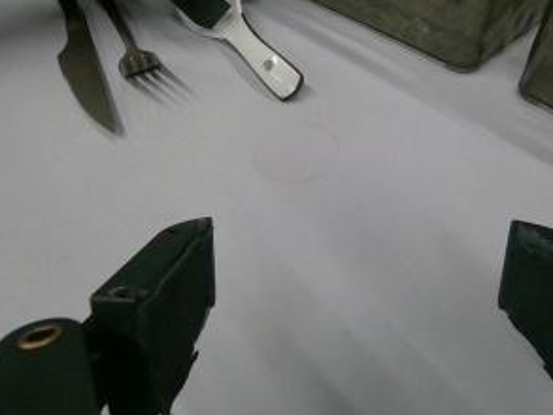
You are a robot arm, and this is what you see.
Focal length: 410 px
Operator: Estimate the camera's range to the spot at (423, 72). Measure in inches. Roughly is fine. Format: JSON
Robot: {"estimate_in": 8}
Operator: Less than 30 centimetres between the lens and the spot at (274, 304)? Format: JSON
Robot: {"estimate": true}
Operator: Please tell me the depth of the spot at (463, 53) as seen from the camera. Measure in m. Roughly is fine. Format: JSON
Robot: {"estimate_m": 0.20}
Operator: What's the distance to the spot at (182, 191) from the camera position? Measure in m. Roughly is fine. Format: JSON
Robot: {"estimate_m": 0.18}
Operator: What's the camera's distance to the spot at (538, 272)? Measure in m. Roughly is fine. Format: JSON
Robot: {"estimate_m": 0.08}
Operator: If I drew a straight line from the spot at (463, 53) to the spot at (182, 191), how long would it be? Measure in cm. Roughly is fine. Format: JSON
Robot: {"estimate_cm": 15}
